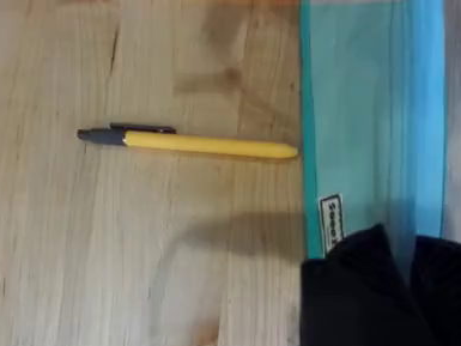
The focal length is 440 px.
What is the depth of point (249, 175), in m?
0.289
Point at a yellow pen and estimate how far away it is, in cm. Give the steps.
Position in the image: (128, 135)
Edge pixels: (78, 131), (297, 149)
Size in pixels = sqrt((297 - 78)^2 + (149 - 131)^2) = 220 px
Physical size: about 14.8 cm
Depth = focal length * physical size / size in pixels = 440 * 14.8 / 220 = 29.6 cm
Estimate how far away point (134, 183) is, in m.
0.292
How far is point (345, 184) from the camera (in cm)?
21.7
